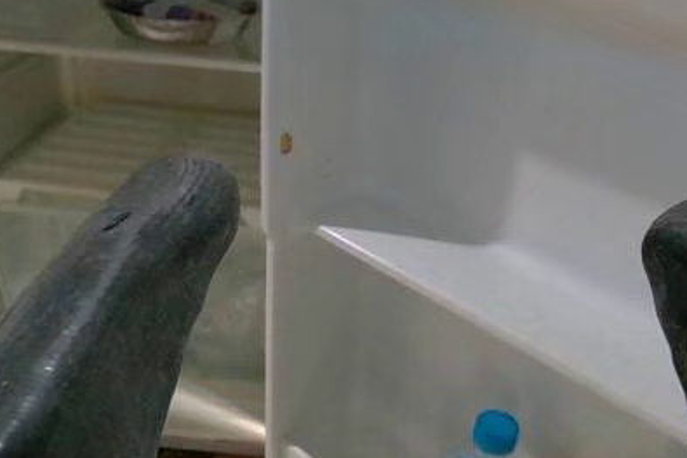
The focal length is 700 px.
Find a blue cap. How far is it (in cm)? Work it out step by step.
Location: (494, 427)
Endpoints: (488, 453), (502, 412)
Span in the image = sqrt((502 - 488)^2 + (453 - 412)^2) = 43 px
Physical span ≈ 2.8 cm
Depth = focal length * physical span / span in the image = 700 * 2.8 / 43 = 45.6 cm
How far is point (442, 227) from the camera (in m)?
0.456
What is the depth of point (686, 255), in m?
0.089
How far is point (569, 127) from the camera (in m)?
0.387
